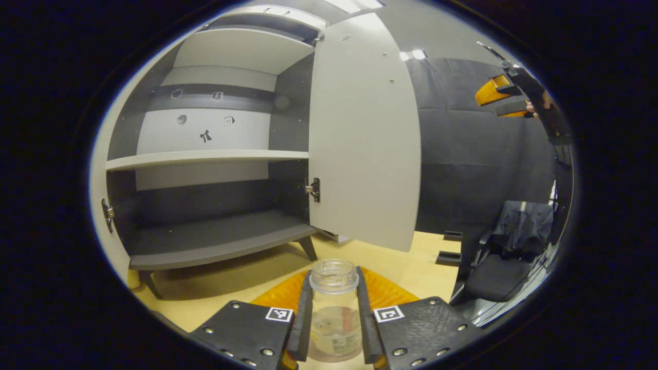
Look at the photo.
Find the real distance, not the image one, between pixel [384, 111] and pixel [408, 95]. approximately 5.3 centimetres
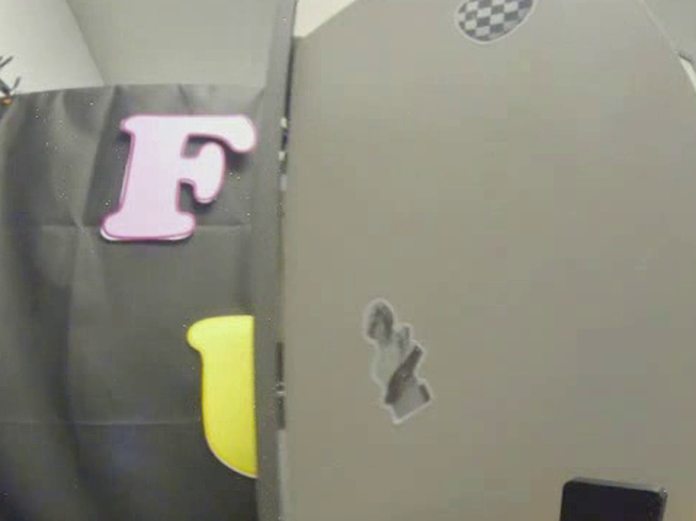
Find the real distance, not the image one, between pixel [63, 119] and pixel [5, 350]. approximately 56.1 centimetres
